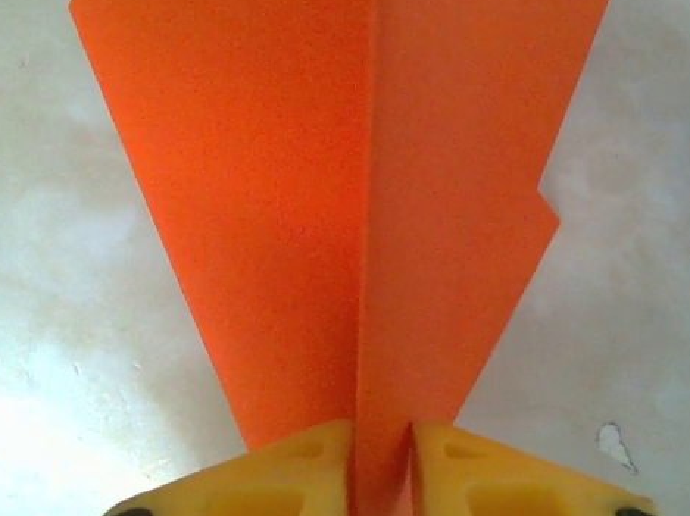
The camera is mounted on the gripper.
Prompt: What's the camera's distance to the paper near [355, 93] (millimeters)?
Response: 112 millimeters

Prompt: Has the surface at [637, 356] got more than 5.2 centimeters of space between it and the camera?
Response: Yes

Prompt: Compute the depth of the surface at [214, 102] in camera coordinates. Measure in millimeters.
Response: 111 millimeters

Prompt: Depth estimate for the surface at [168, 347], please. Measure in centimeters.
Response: 11.3 centimeters

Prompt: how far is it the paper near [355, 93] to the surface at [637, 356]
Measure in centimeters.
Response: 7.9 centimeters

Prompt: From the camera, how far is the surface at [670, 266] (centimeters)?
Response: 11.7 centimeters

